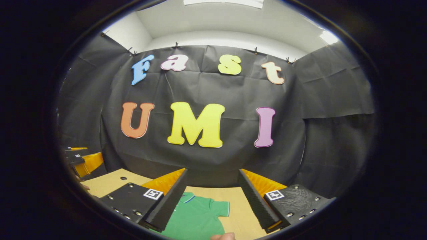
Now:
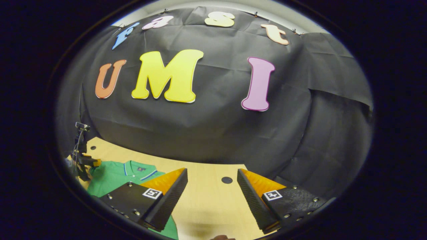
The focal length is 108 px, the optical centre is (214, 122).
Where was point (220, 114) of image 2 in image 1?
[241, 152]
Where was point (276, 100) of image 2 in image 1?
[278, 135]
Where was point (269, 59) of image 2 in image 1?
[270, 105]
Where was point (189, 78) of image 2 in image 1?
[217, 130]
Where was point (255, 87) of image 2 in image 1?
[263, 131]
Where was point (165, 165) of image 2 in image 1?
[200, 192]
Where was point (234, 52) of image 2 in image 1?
[245, 103]
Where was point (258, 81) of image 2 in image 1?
[264, 125]
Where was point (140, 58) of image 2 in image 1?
[171, 107]
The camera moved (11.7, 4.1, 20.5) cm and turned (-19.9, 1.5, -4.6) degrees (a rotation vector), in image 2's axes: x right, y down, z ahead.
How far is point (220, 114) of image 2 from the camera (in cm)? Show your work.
Match in image 1: (241, 152)
Lens distortion: too large to triangulate
Depth ≈ 48.9 cm
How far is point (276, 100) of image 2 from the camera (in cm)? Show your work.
Match in image 1: (278, 135)
Lens distortion: too large to triangulate
Depth ≈ 48.8 cm
